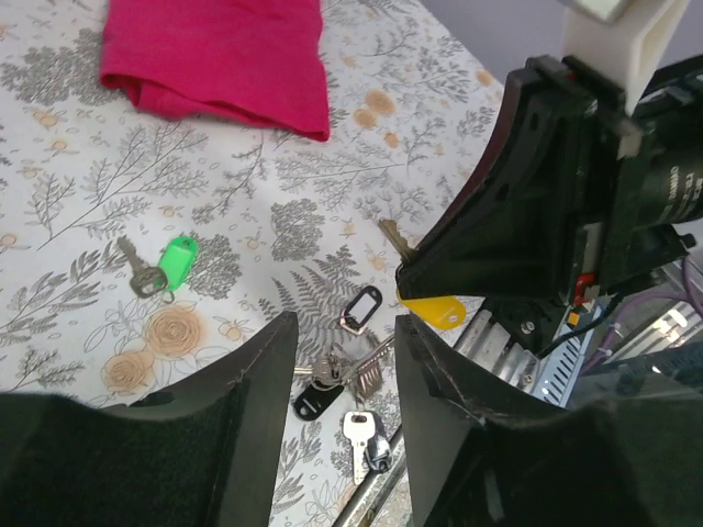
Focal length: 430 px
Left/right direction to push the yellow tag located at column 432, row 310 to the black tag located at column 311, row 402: left.
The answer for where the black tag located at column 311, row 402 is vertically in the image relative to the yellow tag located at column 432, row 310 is down.
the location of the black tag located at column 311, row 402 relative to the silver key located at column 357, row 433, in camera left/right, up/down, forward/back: 0.036 m left, 0.026 m up and 0.006 m back
